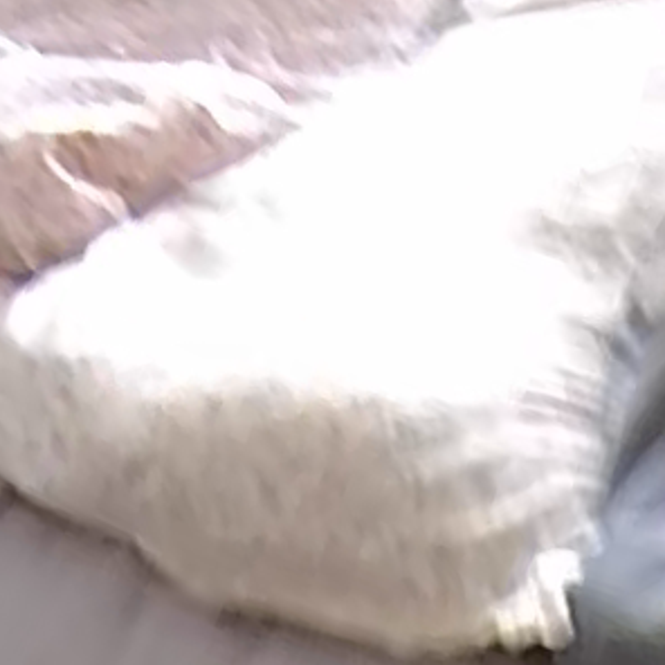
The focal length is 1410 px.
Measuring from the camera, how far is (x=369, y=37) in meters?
1.22

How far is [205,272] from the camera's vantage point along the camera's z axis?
89.2 cm

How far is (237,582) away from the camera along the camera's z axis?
707 mm

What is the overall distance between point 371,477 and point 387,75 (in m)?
0.55

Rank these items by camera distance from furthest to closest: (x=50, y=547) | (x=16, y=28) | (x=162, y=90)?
(x=16, y=28)
(x=162, y=90)
(x=50, y=547)

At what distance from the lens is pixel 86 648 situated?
0.72 metres

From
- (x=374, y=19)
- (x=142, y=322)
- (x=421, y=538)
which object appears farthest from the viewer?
(x=374, y=19)

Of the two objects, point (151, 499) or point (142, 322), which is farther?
point (142, 322)

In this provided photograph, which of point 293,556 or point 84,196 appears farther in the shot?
point 84,196

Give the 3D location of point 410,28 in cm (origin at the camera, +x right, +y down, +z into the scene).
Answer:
(6.8, -27.3, 124.8)

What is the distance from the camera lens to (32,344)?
33.19 inches

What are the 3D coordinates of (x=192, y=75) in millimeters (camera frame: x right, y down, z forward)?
(-108, -198, 1091)

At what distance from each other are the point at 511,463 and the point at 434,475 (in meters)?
0.04

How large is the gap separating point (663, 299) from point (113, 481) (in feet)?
0.98

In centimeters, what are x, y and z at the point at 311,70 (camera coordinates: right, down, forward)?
(-1.8, -21.8, 117.3)

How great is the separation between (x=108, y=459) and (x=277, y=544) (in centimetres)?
11.0

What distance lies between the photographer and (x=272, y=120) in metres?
1.07

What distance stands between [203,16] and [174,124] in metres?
0.28

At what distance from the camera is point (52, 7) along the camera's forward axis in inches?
54.99

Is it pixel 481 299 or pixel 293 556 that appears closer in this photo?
pixel 293 556

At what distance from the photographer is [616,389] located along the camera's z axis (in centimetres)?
72.8

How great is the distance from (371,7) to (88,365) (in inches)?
21.79

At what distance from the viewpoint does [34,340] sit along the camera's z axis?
84.7cm
